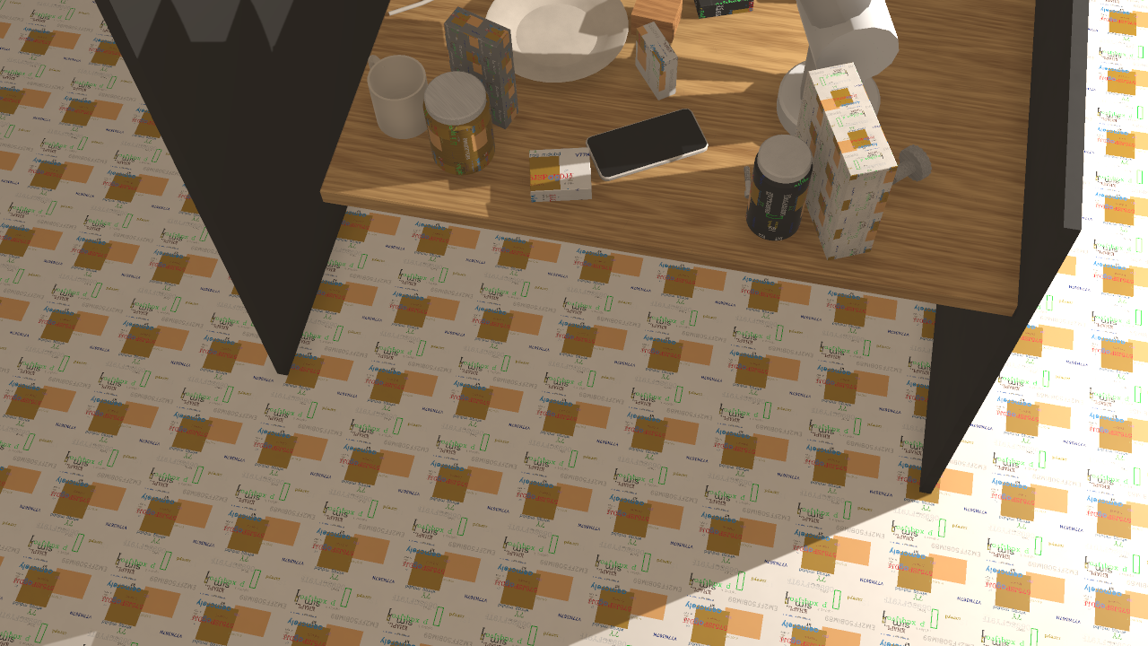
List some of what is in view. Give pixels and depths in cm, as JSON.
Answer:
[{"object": "jar", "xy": [778, 187], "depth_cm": 164.9}]

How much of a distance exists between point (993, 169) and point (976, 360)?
290mm

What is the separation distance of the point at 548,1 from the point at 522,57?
11.4 centimetres

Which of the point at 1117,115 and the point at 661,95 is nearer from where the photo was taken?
the point at 661,95

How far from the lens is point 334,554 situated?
2212 millimetres

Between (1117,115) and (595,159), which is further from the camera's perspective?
(1117,115)

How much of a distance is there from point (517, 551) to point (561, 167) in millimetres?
726

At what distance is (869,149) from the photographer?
1.593 metres

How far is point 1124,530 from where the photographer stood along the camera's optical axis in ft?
7.214

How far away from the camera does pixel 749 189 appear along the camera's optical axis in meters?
1.787

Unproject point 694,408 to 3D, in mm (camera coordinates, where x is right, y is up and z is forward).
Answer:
(212, -151, 2326)

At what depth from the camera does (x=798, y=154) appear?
5.409 feet

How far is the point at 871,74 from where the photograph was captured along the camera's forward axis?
5.625 ft

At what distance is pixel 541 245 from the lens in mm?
2499

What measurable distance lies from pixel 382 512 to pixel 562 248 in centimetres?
60.8

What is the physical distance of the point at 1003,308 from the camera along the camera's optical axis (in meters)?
1.716

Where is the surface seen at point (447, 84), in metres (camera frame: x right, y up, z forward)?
(-0.167, 0.314, 1.743)

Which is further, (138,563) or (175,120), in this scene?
(138,563)
